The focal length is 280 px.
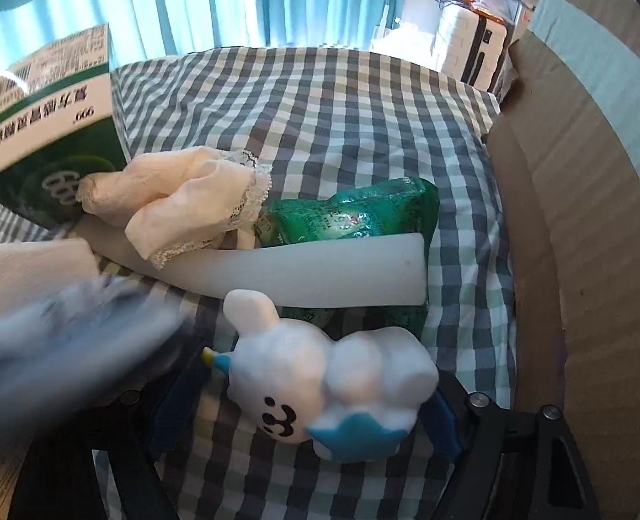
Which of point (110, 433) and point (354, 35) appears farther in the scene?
point (354, 35)

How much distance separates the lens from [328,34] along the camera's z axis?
1397mm

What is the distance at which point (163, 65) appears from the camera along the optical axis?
204 millimetres

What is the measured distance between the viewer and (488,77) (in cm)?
99.7

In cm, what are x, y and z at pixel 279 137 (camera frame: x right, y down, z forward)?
(-2.4, -7.5, 16.1)

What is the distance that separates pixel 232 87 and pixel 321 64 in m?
0.08

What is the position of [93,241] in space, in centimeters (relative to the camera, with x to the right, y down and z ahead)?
(-13.3, -1.2, 12.7)

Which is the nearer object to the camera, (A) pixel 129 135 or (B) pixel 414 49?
(A) pixel 129 135

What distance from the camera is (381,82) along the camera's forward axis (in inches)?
7.70

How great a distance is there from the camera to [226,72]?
198 millimetres

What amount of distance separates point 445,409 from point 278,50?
0.930 feet

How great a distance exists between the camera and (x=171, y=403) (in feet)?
0.21

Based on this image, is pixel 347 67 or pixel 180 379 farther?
pixel 347 67

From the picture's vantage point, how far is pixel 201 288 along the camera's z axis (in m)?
0.11

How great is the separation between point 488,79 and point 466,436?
1.56 meters

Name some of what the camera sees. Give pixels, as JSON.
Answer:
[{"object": "white bunny toy", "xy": [329, 392]}]

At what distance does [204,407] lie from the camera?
0.322 feet

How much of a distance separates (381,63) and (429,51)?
4.309 feet
